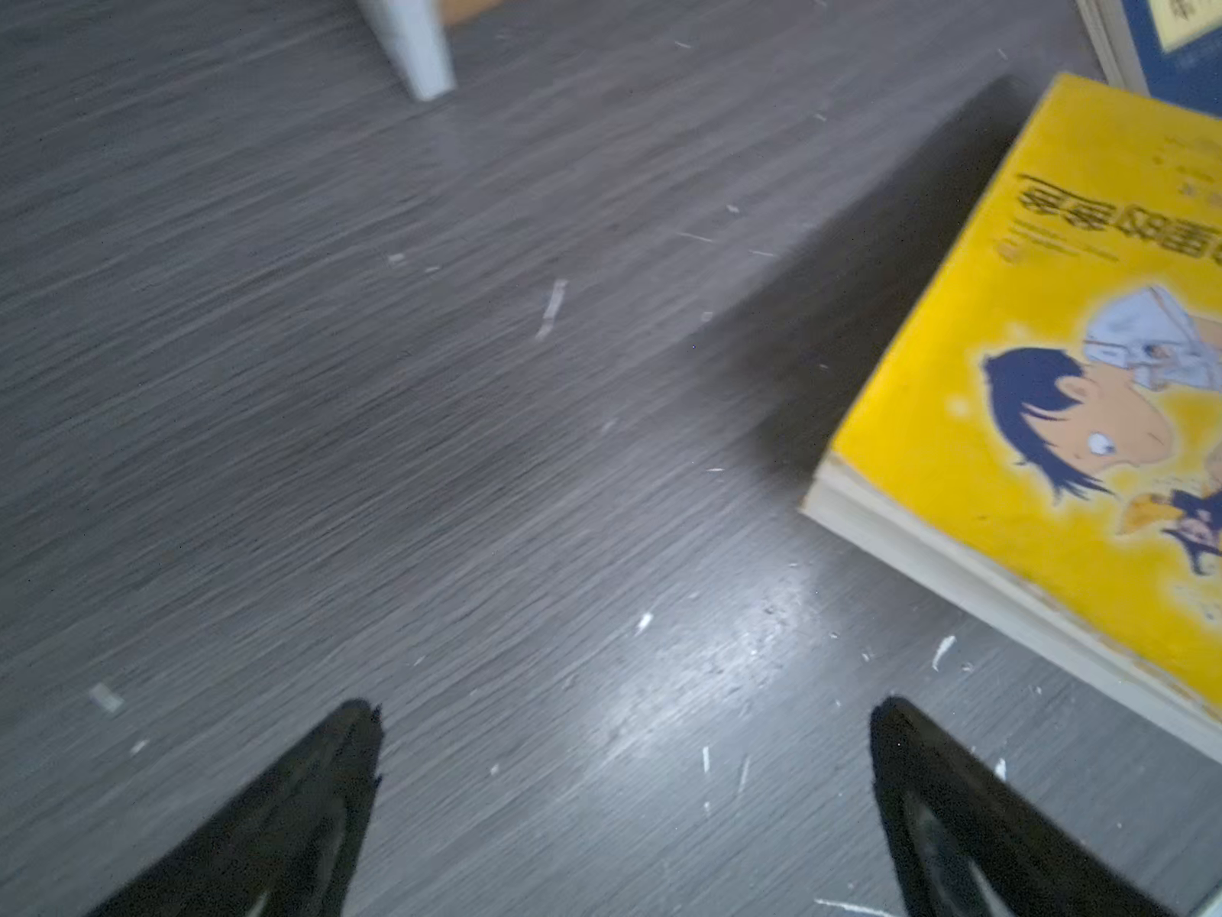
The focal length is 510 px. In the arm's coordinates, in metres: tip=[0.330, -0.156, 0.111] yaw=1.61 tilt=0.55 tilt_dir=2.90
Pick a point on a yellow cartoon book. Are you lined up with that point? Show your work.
Yellow cartoon book: at (1083, 453)
Spot straight below the gripper: (570, 602)
Error right in the image ≈ 0.142 m
Error up in the image ≈ 0.049 m
Image right, in the arm's axes = (cos(yaw), sin(yaw)) = (cos(1.61), sin(1.61)) = (-0.039, 0.999)
Image up, in the arm's axes = (-sin(yaw), cos(yaw)) = (-0.999, -0.039)
Move = error right × image right + error up × image up = 0.142 × (-0.039, 0.999) + 0.049 × (-0.999, -0.039) = (-0.054, 0.140) m
Target = tip + move = (0.330, -0.156) + (-0.054, 0.140) = (0.276, -0.016) m
Length of the move = √((-0.054)² + 0.140²) = 0.150 m
Lined up (within 0.02 m)? 0.150 ≥ 0.02, so no
